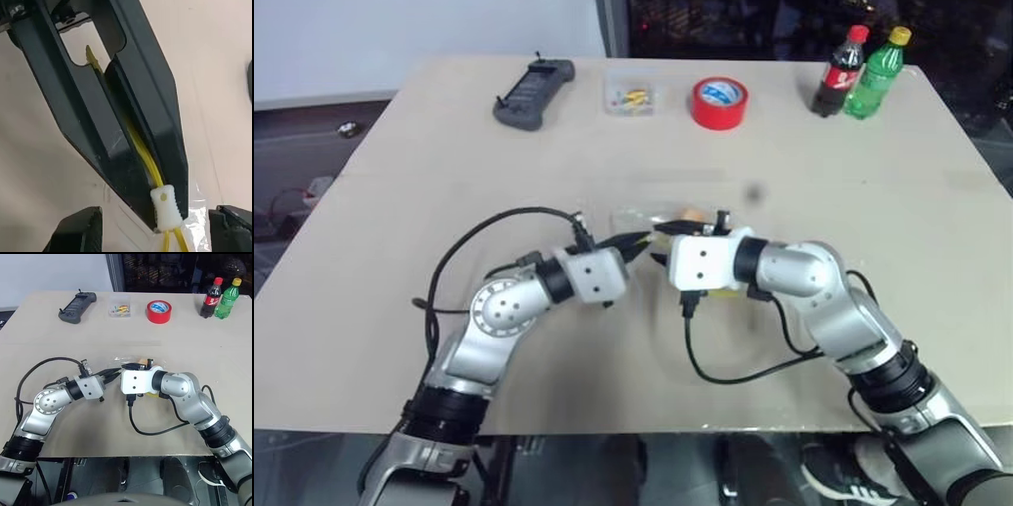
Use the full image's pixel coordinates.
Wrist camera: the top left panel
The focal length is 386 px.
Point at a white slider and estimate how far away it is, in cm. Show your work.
Position in the image: (166, 205)
Edges: (162, 186), (171, 230)
Apparent size = √((171 - 162)² + (230 - 186)²) = 45 px
Physical size ≈ 1.3 cm
Depth = focal length × physical size / apparent size = 386 × 1.3 / 45 = 11.2 cm
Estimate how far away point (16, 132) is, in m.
0.191
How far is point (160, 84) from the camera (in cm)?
11.2
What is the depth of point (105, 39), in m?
0.123
